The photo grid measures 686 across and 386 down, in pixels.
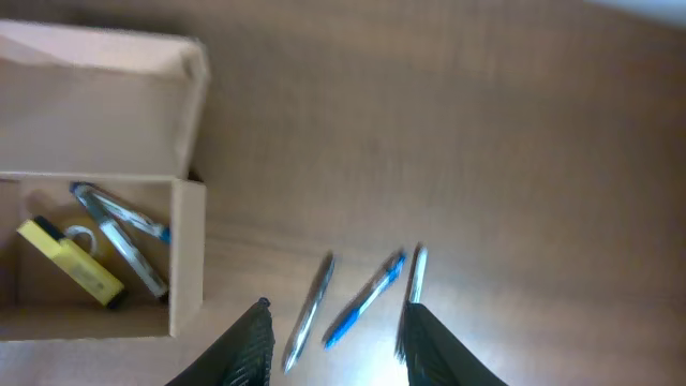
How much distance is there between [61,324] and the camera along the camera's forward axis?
30.9cm

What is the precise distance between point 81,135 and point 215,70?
15.4 centimetres

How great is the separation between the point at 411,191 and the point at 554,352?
11.40 inches

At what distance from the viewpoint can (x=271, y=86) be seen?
1.325 ft

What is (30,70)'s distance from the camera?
334 millimetres

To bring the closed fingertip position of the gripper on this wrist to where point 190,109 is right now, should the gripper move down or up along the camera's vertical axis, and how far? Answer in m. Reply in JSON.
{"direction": "up", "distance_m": 0.114}

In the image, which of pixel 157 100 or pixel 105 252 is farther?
pixel 105 252

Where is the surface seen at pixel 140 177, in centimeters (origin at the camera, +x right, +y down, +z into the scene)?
(-16.5, -1.2, 28.7)

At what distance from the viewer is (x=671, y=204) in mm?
485

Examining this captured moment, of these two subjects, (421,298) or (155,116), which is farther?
(421,298)

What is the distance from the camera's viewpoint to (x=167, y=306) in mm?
377

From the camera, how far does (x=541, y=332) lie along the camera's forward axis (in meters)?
0.45

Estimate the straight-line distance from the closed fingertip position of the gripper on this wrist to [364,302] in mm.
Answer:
335

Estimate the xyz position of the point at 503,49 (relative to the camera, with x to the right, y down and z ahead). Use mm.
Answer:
(213, -185, 449)

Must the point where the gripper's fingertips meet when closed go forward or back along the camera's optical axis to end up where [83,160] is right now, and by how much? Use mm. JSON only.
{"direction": "forward", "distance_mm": 193}

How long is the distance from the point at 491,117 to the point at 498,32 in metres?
0.11

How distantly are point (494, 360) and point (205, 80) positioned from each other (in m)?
0.49

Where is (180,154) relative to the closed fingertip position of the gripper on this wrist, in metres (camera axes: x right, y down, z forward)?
(-0.140, -0.067, 0.209)

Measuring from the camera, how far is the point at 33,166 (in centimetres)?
27.7

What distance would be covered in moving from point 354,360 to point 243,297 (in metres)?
0.15

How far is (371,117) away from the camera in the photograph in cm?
42.1

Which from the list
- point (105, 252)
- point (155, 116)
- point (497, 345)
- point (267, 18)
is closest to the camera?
point (155, 116)

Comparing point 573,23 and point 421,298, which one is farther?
point 573,23

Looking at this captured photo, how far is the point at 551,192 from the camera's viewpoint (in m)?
0.46

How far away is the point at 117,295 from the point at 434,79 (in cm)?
43.1

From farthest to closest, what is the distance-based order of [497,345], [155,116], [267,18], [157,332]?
[497,345] → [267,18] → [155,116] → [157,332]

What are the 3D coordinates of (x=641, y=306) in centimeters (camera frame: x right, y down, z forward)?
(41.6, 15.8, 47.4)
